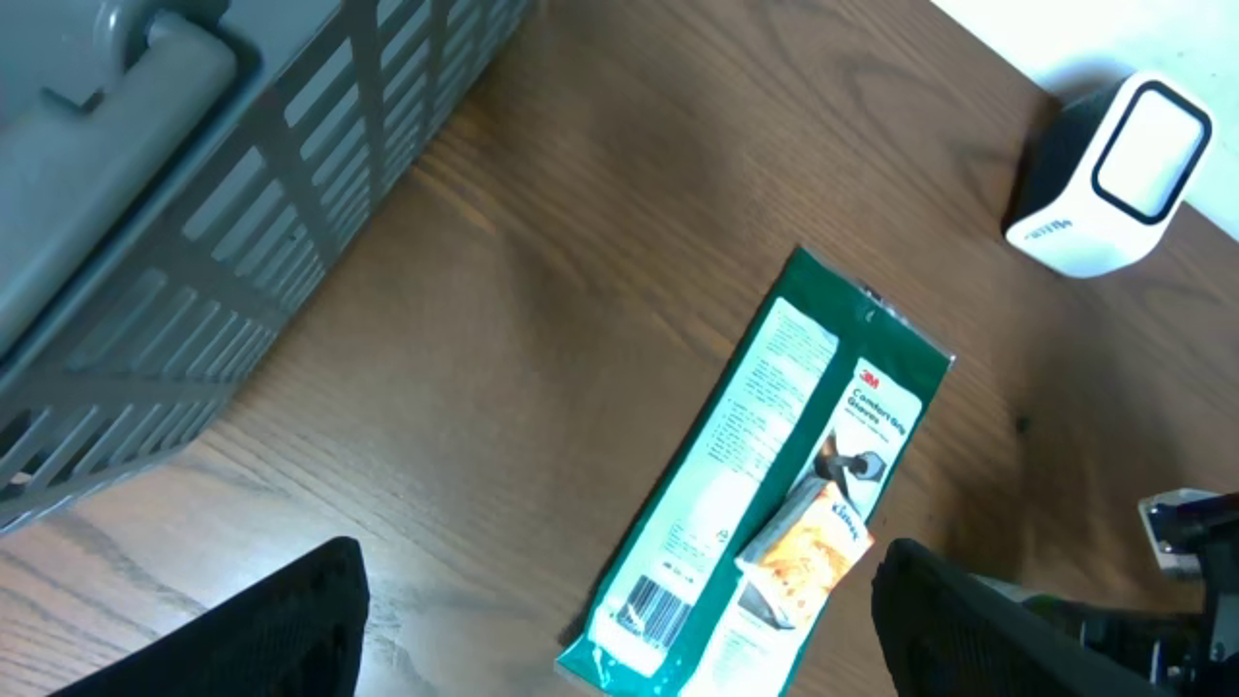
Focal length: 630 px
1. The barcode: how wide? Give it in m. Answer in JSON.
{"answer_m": 0.037}
